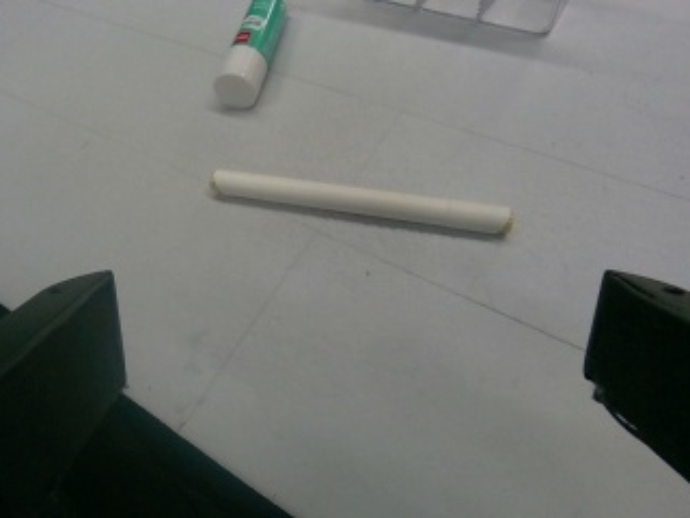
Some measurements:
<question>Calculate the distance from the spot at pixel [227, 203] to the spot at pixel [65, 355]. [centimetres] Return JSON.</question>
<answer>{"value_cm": 18}</answer>
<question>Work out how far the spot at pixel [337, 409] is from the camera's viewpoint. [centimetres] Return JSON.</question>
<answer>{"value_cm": 19}</answer>
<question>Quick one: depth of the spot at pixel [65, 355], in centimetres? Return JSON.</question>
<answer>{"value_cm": 7}</answer>
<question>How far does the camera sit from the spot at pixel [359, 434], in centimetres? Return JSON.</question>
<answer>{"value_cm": 18}</answer>
